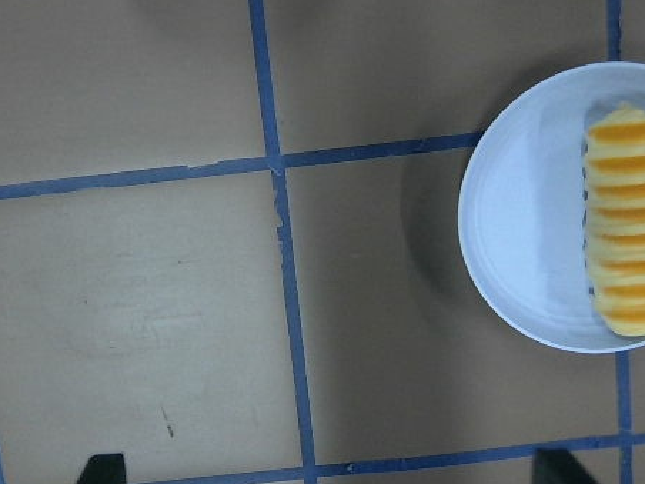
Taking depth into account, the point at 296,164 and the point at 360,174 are 5 centimetres apart.
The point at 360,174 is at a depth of 48 centimetres.
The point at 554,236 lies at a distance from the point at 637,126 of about 9 centimetres.
